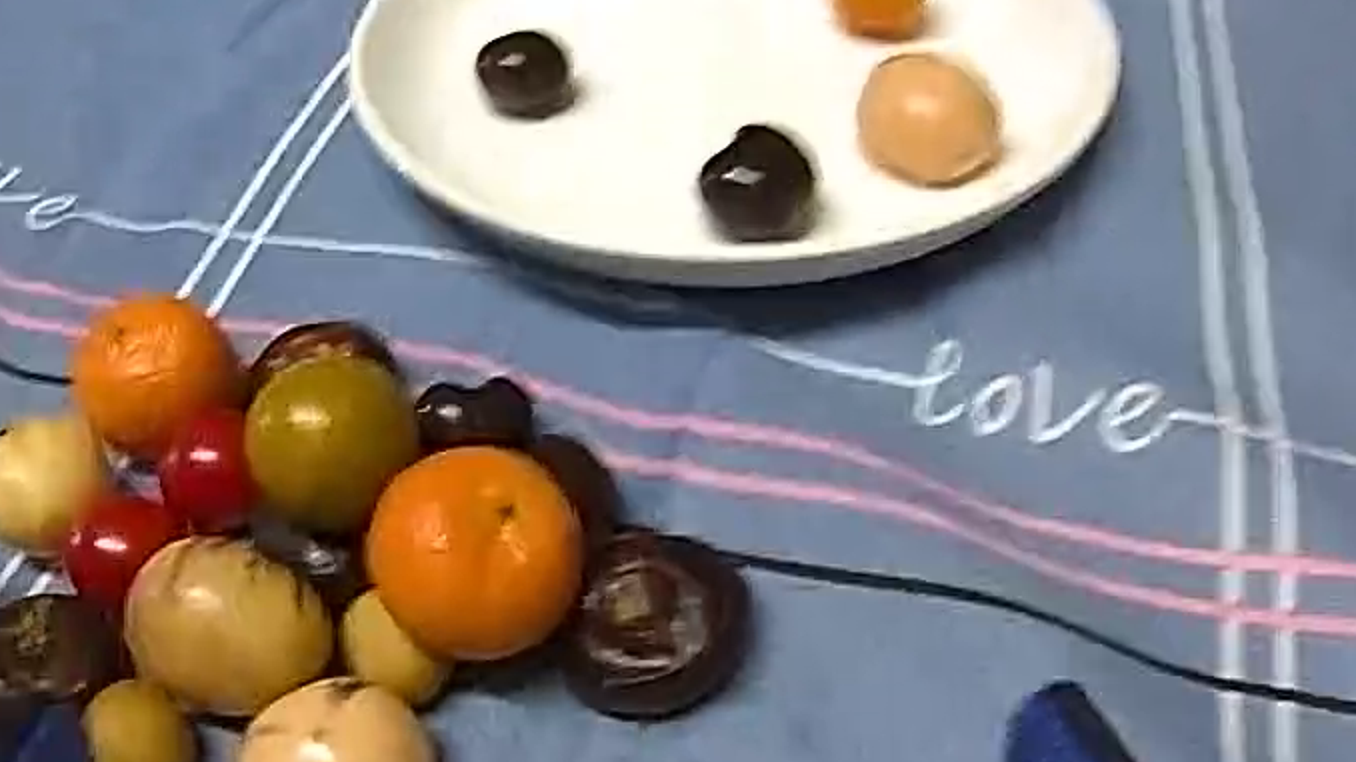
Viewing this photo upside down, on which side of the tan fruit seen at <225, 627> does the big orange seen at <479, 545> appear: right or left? left
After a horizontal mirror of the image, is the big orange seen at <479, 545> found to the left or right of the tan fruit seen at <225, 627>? left
